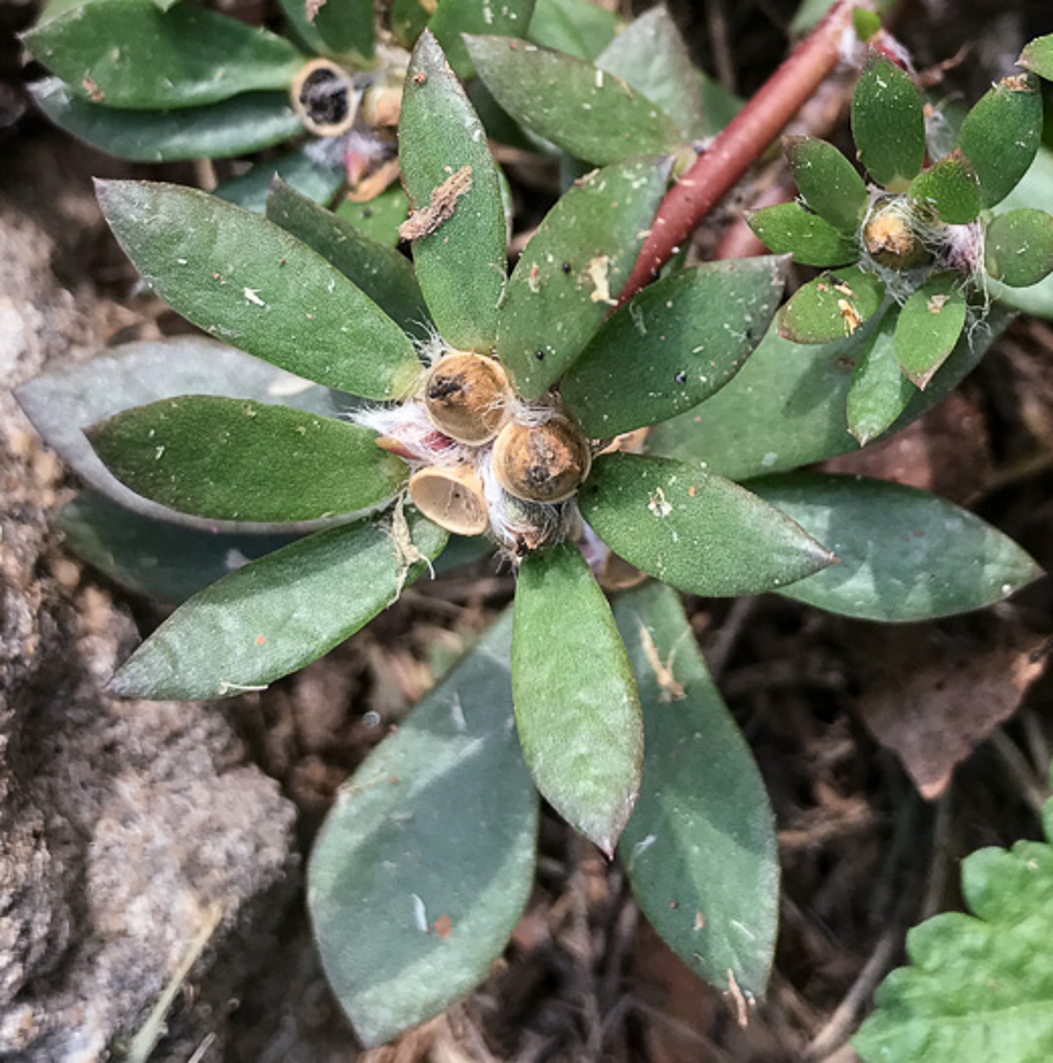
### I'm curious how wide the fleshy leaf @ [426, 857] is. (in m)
0.011 m.

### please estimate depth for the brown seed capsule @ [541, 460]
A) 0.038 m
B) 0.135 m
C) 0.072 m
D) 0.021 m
C

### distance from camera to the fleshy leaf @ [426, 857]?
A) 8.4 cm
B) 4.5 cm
A

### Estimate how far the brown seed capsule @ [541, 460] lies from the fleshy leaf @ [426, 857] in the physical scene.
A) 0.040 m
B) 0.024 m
B

